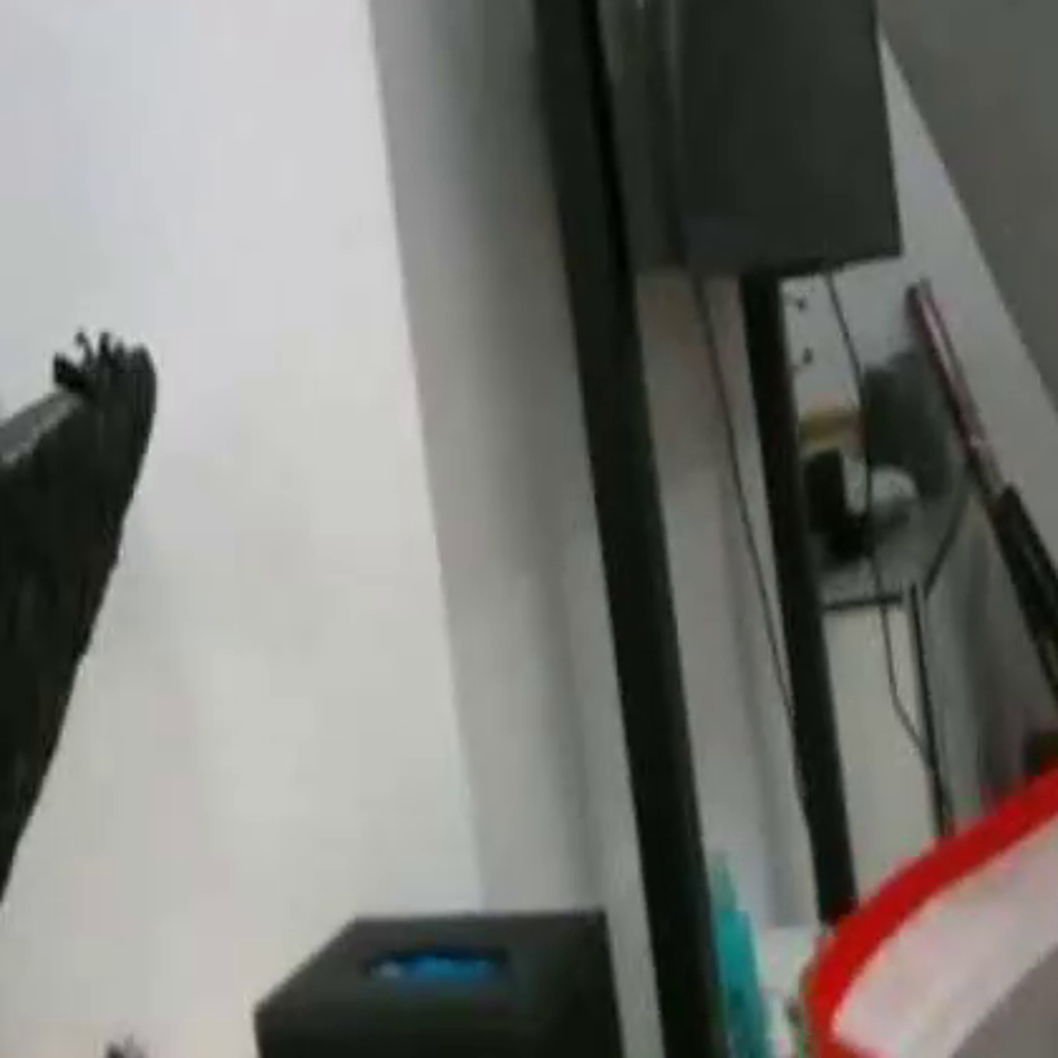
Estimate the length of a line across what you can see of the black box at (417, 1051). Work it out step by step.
Physical size ≈ 22.7 cm
Edges: (261, 1055), (621, 1048)
Apparent size = sqrt((621 - 261)^2 + (1055 - 1048)^2) = 360 px
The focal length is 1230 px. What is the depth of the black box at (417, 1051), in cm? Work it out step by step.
Distance = focal length * physical size / apparent size = 1230 * 22.7 / 360 = 77.6 cm
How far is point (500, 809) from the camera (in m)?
0.89
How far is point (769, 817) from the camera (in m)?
1.47
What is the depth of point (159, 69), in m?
0.93
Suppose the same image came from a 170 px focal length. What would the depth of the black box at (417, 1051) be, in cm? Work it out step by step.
Distance = focal length * physical size / apparent size = 170 * 22.7 / 360 = 10.7 cm
